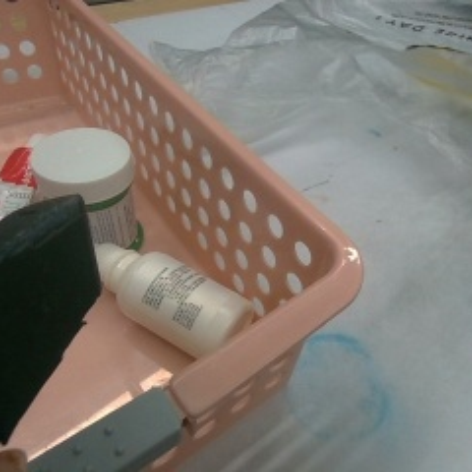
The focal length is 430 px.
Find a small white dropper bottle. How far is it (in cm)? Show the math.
Pixel: (176, 299)
Edges: (149, 327), (183, 264)
Size in pixels = √((183 − 149)² + (327 − 264)²) = 72 px
Real size ≈ 2.8 cm
Depth = focal length × real size ÷ size in pixels = 430 × 2.8 ÷ 72 = 16.7 cm
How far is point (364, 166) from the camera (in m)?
0.29
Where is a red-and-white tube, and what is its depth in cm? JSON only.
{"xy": [4, 193], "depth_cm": 21.0}
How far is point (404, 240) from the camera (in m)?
0.25
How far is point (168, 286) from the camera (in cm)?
16.9
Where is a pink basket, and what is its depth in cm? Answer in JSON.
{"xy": [264, 211], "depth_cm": 15.1}
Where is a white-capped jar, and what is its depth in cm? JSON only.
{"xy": [89, 181], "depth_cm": 17.1}
